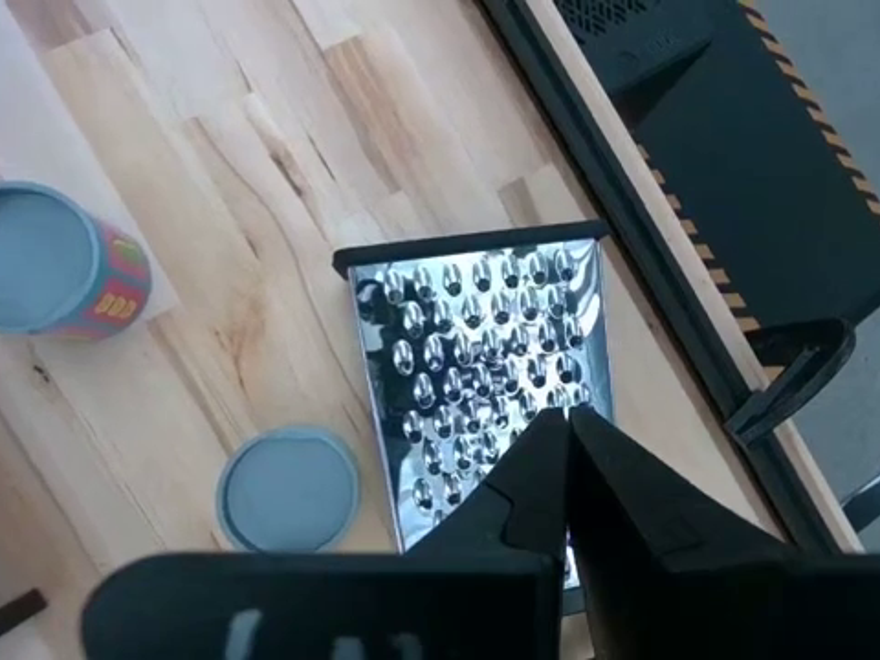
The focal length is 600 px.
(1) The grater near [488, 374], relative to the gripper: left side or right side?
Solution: Left, as far as I can tell.
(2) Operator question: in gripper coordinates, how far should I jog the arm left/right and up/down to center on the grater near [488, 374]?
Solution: Go 21 mm left and 58 mm down.
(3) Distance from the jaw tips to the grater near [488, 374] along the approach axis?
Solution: 153 mm more.
